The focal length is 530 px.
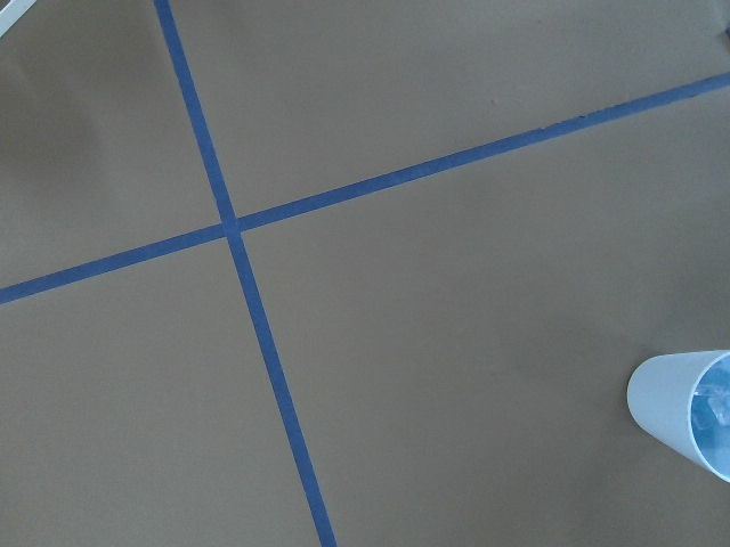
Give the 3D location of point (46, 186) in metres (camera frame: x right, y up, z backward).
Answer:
(-0.216, 0.061, -0.358)

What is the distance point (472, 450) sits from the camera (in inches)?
14.31

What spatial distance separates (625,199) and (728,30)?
0.514 ft

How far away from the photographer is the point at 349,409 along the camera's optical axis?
1.182ft

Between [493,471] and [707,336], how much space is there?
18.2cm

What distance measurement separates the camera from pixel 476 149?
37.8 centimetres

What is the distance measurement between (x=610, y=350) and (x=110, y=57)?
1.328 ft

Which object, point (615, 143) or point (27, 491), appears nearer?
point (27, 491)

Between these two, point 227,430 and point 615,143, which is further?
point 615,143

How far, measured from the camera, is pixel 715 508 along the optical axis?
1.215 feet

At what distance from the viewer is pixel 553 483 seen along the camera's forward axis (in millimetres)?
365

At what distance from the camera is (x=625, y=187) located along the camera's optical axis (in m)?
0.382

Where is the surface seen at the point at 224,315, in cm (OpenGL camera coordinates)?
(-9.6, -2.6, -35.9)

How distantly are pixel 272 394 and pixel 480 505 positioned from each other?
16.1 cm

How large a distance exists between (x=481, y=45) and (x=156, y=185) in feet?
0.822

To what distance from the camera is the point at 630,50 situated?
0.390 metres

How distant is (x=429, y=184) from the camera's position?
374 mm

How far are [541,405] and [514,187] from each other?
0.505 feet

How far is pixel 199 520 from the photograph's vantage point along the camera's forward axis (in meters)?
0.350

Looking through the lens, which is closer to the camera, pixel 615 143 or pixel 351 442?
pixel 351 442

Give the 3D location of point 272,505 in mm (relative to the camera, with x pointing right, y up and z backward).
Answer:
(-62, -153, -353)
